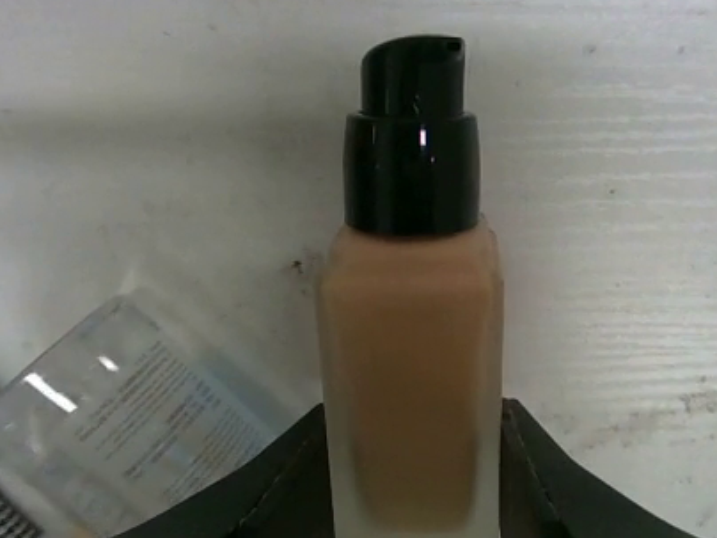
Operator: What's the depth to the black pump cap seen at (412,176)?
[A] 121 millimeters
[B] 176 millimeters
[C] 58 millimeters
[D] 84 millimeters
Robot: A
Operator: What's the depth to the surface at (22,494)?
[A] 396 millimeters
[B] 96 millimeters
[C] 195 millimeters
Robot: C
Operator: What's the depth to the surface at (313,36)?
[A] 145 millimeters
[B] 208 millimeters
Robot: A
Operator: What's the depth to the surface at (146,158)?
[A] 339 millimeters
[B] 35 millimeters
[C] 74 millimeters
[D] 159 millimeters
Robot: D
